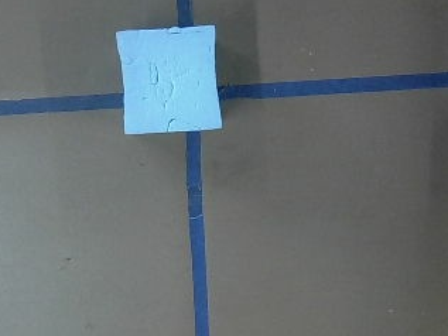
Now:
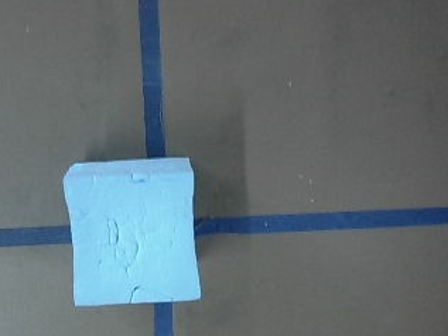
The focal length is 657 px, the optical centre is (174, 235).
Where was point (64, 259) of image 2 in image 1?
[114, 119]
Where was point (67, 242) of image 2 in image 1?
[116, 104]
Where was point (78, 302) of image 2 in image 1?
[127, 131]
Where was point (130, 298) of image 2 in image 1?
[167, 128]
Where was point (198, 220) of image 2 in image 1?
[221, 88]
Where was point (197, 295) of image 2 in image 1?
[219, 126]
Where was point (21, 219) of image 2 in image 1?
[81, 88]
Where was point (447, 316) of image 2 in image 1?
[427, 168]
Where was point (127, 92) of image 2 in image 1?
out of view
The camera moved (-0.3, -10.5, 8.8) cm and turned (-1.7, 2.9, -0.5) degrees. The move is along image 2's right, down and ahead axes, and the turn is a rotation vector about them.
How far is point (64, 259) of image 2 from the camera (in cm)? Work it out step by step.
Match in image 1: (114, 119)
Lens distortion: small
With the camera's turn undone = (114, 119) rotated by (1.7, -2.9, 0.5) degrees = (81, 97)
Parallax in y = 97 - 259 = -162 px
Pixels from centre = 97 - 235 = -138 px
Depth = (focal length * move down - pixels from centre * move ahead) / parallax = (657 * (-10.5) - (-138) * 8.8) / (-162) = (-6898.5 - (-1214.4)) / (-162) = -5684.1 / (-162) = 35.1 cm
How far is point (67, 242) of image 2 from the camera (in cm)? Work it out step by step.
Match in image 1: (116, 104)
Lens distortion: small
With the camera's turn undone = (116, 104) rotated by (1.7, -2.9, 0.5) degrees = (83, 82)
Parallax in y = 82 - 242 = -160 px
Pixels from centre = 82 - 235 = -153 px
Depth = (focal length * move down - pixels from centre * move ahead) / parallax = (657 * (-10.5) - (-153) * 8.8) / (-160) = (-6898.5 - (-1346.4)) / (-160) = -5552.1 / (-160) = 34.7 cm
